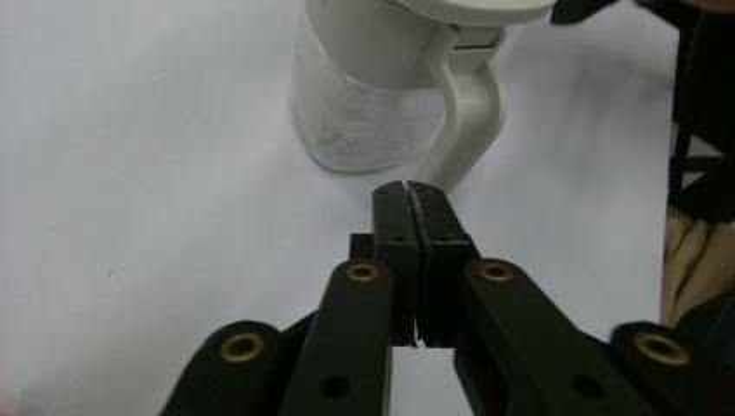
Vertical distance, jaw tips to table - 7.9 cm.
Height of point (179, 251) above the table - 0.0 cm.
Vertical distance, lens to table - 17.4 cm.
